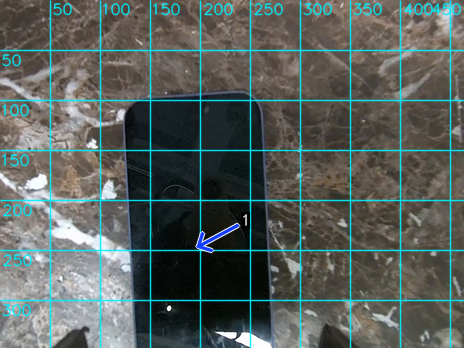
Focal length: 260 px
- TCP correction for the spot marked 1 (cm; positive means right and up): [-0.2, 0.3]
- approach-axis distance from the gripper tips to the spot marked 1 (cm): 4.9
